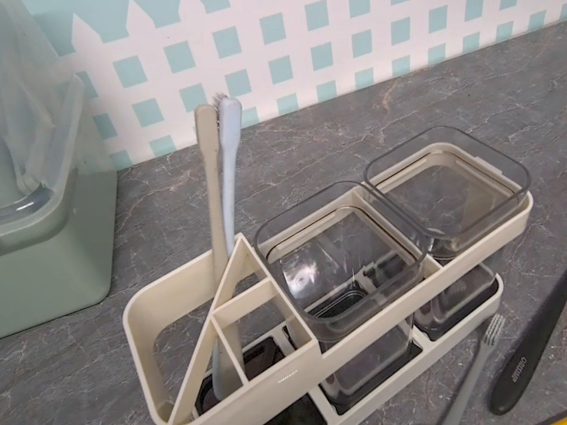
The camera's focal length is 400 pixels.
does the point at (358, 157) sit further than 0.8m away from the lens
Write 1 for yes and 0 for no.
0
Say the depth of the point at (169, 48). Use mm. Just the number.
491
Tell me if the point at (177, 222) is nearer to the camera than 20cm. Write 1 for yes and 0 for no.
0
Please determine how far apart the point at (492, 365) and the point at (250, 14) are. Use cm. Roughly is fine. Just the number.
44
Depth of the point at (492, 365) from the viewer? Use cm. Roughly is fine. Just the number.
26
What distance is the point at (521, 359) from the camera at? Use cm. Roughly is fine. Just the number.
25
